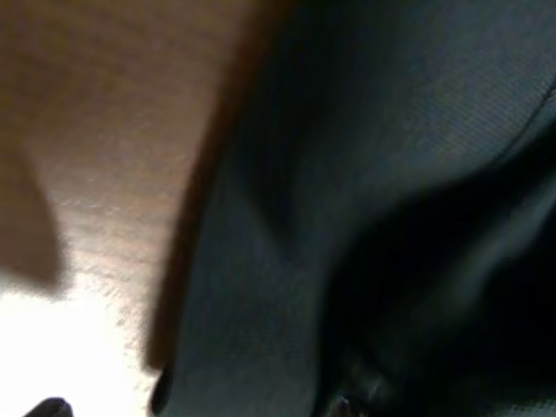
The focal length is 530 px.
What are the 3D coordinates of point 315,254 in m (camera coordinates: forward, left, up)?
(0.129, -0.009, -0.011)

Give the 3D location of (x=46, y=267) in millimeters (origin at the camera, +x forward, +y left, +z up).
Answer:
(106, 49, -12)

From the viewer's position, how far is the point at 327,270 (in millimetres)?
132

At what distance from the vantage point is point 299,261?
0.420 feet

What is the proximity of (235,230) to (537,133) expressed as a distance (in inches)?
3.00

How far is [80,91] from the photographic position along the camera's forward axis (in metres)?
0.099

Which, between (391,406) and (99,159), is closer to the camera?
(99,159)

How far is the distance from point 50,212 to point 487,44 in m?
0.100

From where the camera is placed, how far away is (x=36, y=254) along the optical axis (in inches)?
4.11

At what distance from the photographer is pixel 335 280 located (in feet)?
0.438

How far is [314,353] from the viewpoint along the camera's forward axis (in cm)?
13.6

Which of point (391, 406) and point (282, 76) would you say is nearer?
point (282, 76)

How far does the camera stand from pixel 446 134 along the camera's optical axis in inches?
4.92

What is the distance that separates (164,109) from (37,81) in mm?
25

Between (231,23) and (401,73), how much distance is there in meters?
0.038

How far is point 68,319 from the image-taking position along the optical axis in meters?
0.111

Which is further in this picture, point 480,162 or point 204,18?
point 480,162

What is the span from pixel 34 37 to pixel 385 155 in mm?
77

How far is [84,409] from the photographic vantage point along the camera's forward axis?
120 mm

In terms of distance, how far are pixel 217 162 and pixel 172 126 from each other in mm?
13

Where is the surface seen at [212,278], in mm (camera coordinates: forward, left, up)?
(122, 15, -17)
